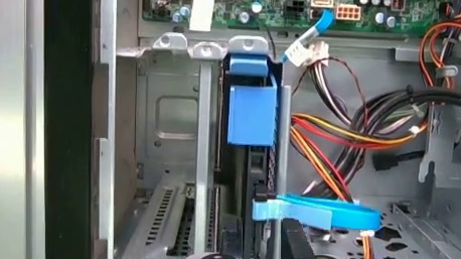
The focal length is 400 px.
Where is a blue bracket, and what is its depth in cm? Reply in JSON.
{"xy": [320, 213], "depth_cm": 16.7}
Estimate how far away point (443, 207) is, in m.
0.315
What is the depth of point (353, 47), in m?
0.325
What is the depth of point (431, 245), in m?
0.267
